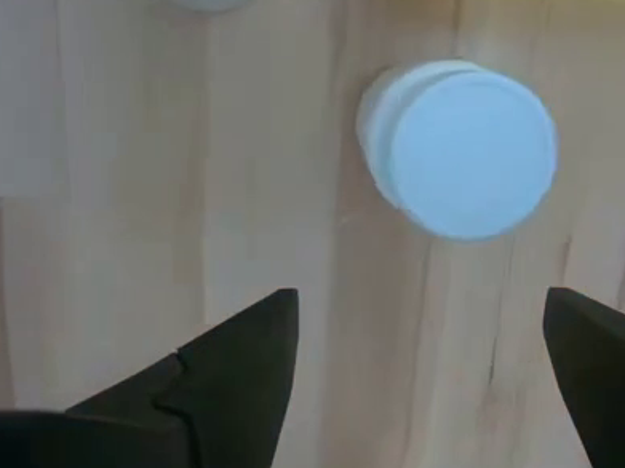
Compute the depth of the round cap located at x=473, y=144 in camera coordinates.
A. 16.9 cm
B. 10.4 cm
B
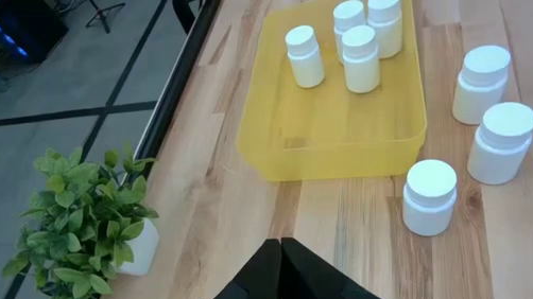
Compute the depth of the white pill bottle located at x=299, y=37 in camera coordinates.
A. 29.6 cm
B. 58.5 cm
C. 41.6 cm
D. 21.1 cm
C
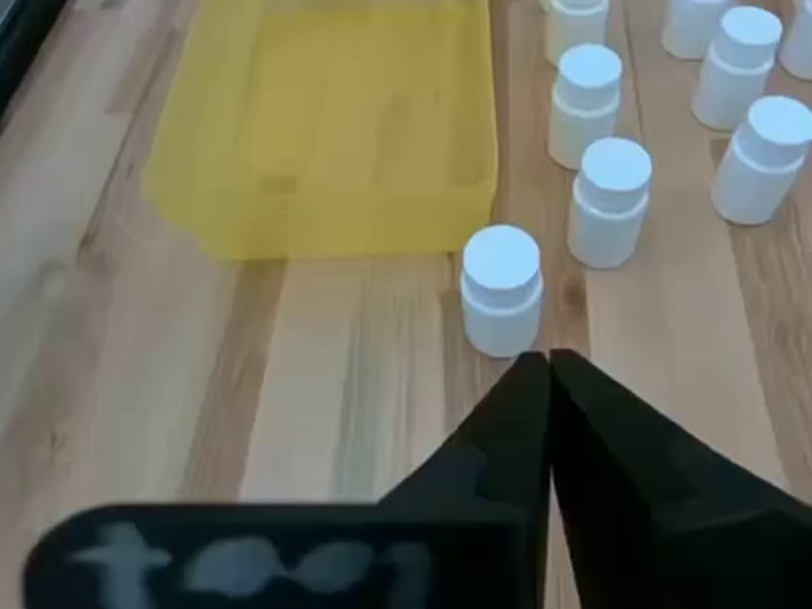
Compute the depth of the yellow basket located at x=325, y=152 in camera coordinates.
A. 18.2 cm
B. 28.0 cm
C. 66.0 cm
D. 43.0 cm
D
